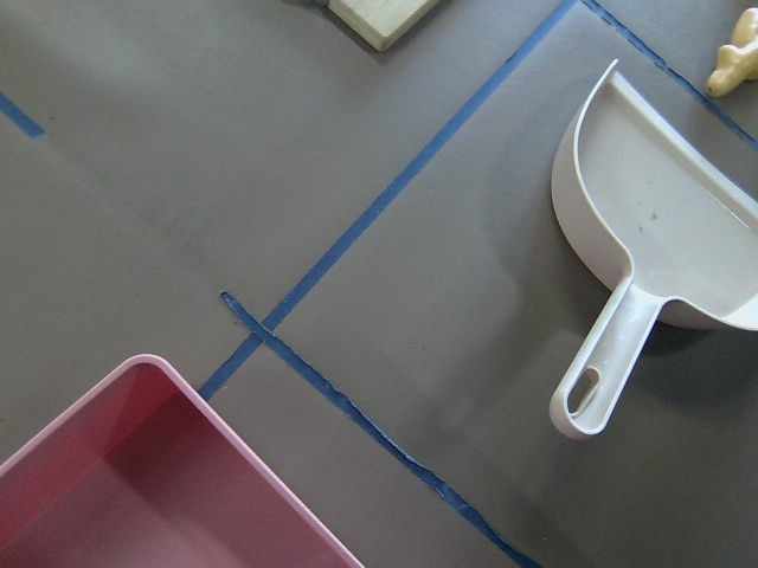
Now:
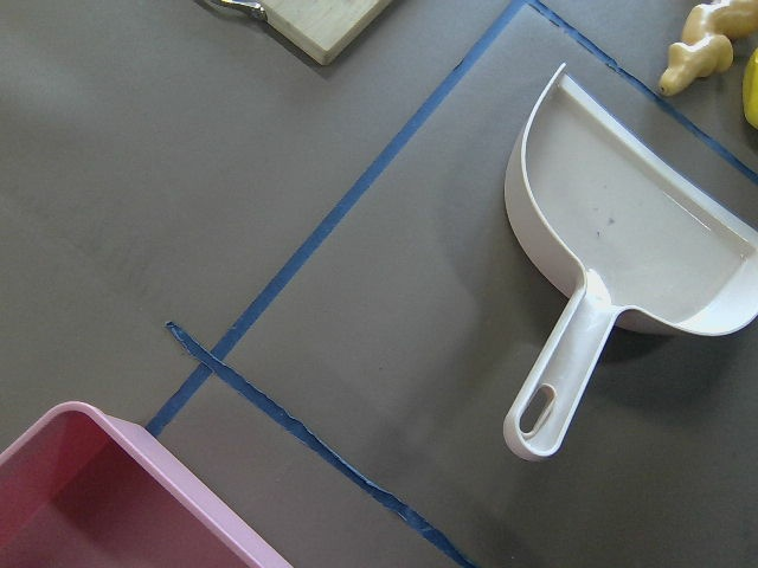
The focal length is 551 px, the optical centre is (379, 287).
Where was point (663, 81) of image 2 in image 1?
[711, 82]
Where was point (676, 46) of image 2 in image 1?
[726, 48]
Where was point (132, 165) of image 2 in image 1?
[193, 139]
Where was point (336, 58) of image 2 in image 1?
[394, 45]
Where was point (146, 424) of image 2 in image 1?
[198, 388]
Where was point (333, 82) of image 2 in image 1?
[389, 68]
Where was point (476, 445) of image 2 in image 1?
[514, 428]
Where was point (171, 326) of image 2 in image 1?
[225, 295]
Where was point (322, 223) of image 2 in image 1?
[373, 204]
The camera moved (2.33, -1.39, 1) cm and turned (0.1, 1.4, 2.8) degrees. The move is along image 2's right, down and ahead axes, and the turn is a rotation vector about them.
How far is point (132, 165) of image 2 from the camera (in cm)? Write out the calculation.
In image 1: (193, 139)
Lens distortion: small
With the camera's turn undone = (193, 139) rotated by (-0.1, -1.4, -2.8) degrees = (171, 148)
Parallax in x = 171 − 132 = 39 px
Pixels from centre = 171 − 379 = -208 px
Depth = (focal length × move right − pixels from centre × move ahead) / parallax = (551 × 2.33 − (-208) × 1) / 39 = (1283.83 − (-208)) / 39 = 1491.83 / 39 = 38.3 cm
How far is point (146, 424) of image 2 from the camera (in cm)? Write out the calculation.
In image 1: (198, 388)
Lens distortion: small
With the camera's turn undone = (198, 388) rotated by (-0.1, -1.4, -2.8) degrees = (188, 399)
Parallax in x = 188 − 146 = 42 px
Pixels from centre = 188 − 379 = -191 px
Depth = (focal length × move right − pixels from centre × move ahead) / parallax = (551 × 2.33 − (-191) × 1) / 42 = (1283.83 − (-191)) / 42 = 1474.83 / 42 = 35.1 cm
